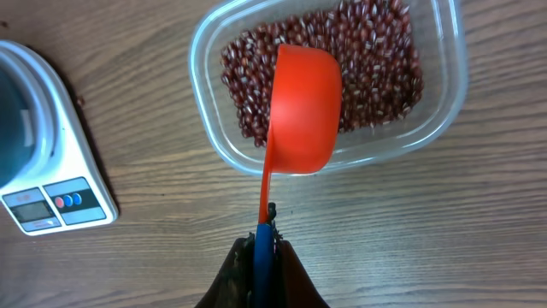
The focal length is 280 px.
Depth estimate for the spot at pixel (337, 230), please. -> Close to 26.3 centimetres.
nearer the camera? the spot at pixel (341, 37) or the spot at pixel (332, 243) -> The spot at pixel (341, 37) is nearer.
Of the spot at pixel (88, 108) and the spot at pixel (381, 117), which sits deeper in the scene? -> Probably the spot at pixel (88, 108).
I'm trying to figure out if the spot at pixel (407, 171) or the spot at pixel (414, 146) is closer to the camera. Which? -> The spot at pixel (414, 146), it seems.
How far is the spot at pixel (407, 171) from the spot at pixel (332, 243)? -> About 9.7 centimetres, straight-line.
how far is it the spot at pixel (88, 108) to the spot at pixel (337, 230) -> 29.2 centimetres
